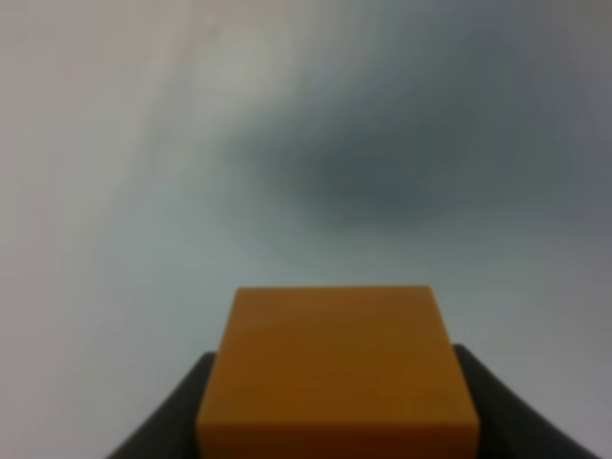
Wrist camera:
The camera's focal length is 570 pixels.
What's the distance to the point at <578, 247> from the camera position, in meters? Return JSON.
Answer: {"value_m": 0.203}
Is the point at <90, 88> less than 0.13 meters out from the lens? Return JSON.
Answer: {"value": false}
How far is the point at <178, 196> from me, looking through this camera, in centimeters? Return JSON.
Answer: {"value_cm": 20.9}
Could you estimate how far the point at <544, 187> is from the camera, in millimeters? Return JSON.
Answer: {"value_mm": 198}
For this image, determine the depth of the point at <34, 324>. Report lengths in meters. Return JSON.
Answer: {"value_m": 0.229}
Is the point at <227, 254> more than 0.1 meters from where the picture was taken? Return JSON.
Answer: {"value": true}
